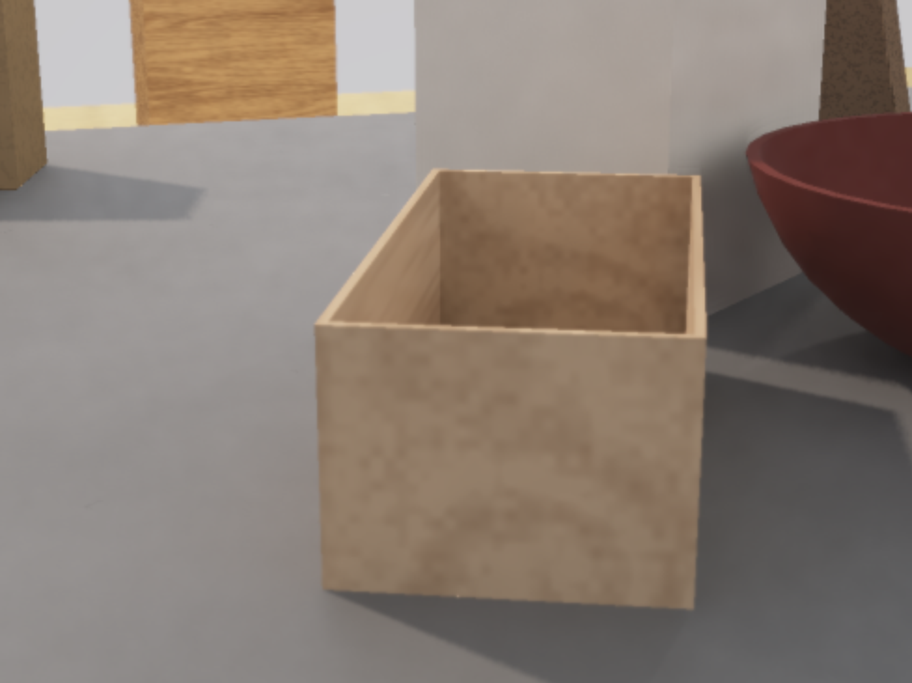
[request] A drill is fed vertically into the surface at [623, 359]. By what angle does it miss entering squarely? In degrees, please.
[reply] 90°
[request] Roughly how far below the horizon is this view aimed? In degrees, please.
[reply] 17°
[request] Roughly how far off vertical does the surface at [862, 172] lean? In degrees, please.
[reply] 28°
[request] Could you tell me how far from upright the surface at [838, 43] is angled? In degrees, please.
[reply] 28°
